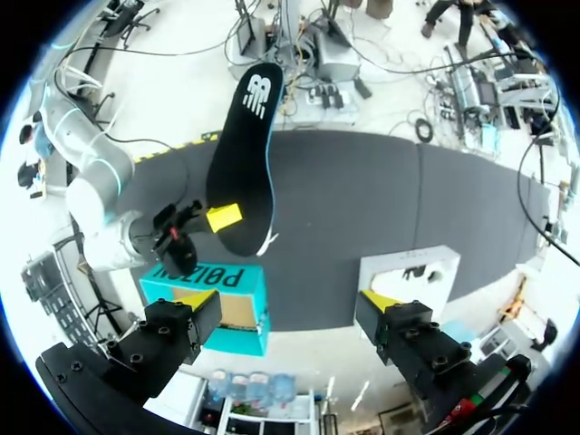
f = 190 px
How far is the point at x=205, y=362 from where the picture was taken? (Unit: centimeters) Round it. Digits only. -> 191
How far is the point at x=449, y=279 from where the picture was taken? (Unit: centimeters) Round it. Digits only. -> 51
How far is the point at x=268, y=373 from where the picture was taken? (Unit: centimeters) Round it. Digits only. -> 189
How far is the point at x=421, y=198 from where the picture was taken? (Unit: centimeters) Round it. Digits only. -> 53
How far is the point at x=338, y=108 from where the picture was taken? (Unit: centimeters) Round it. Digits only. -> 101
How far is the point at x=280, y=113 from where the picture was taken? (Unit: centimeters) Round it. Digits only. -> 106
